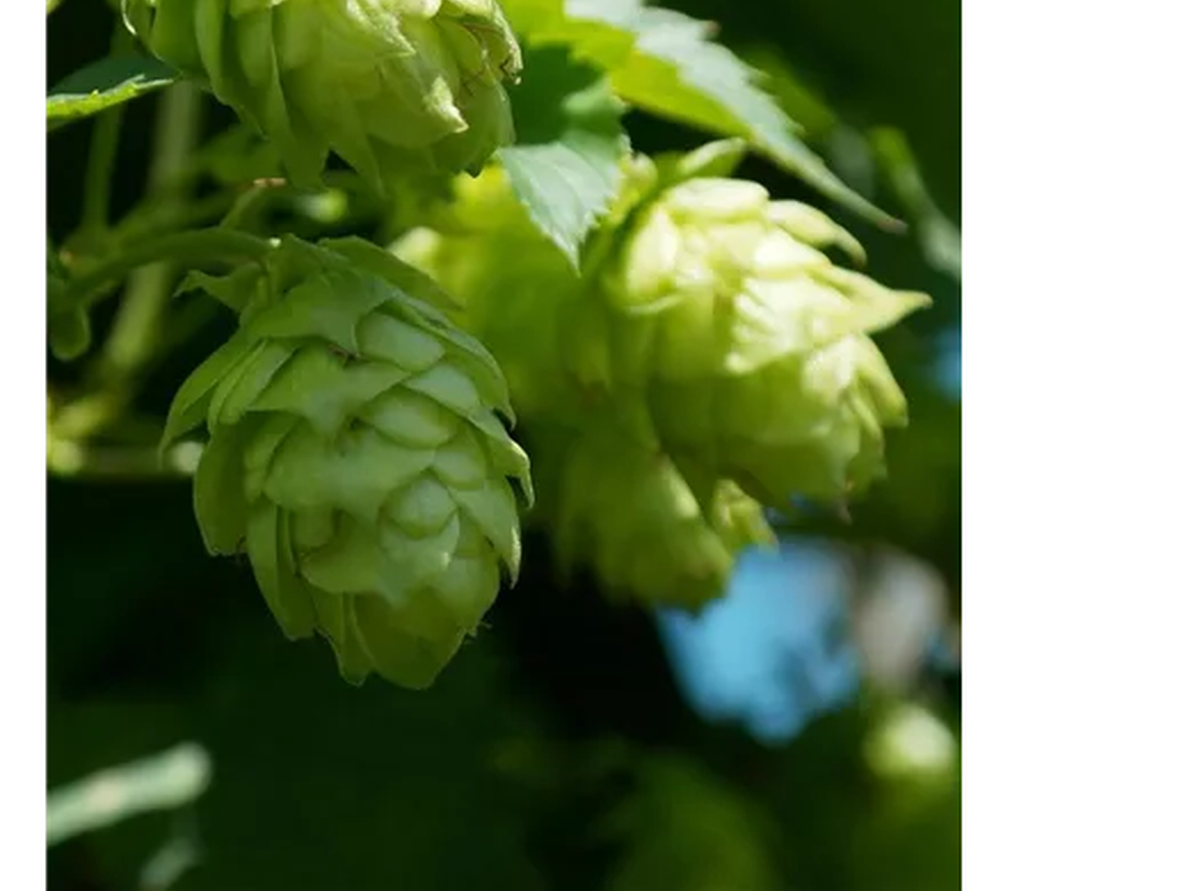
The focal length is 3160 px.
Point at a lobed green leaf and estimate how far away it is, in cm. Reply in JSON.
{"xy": [665, 65], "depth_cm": 26.6}
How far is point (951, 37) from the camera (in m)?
0.372
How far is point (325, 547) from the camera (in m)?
0.231
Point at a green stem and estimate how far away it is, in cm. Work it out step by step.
Position in the image: (158, 277)
Endpoints: (124, 373), (188, 83)
Apparent size = √((188 − 124)² + (373 − 83)²) = 297 px
Real size ≈ 2.9 cm
Depth = focal length × real size ÷ apparent size = 3160 × 2.9 ÷ 297 = 30.9 cm
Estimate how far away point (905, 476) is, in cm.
35.4
